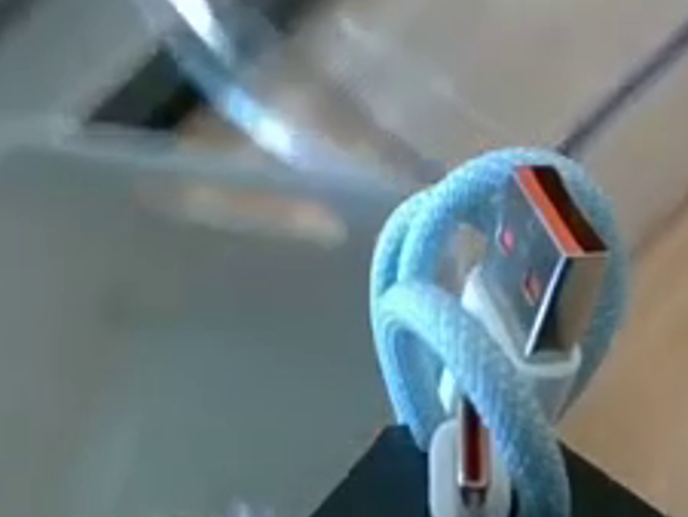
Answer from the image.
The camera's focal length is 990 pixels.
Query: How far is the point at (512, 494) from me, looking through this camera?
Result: 3.4 in
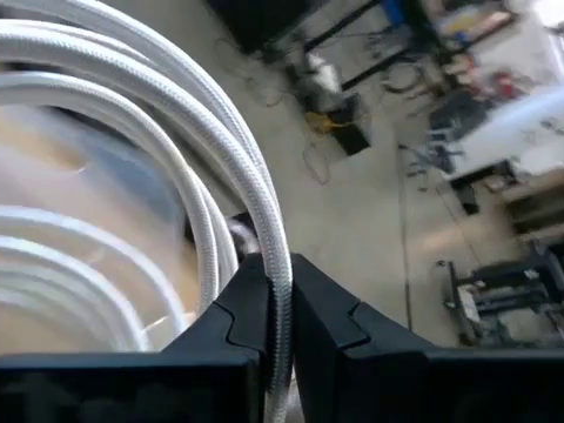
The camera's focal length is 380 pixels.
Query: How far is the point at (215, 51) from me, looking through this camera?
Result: 82.7 in
